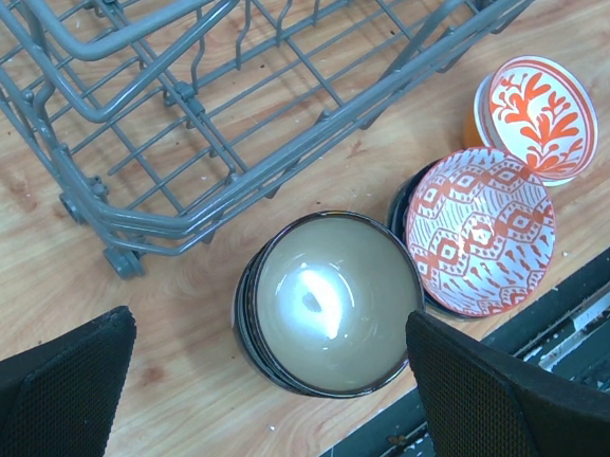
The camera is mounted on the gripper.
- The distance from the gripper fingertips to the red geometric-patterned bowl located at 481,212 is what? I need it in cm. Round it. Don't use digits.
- Twenty-seven centimetres
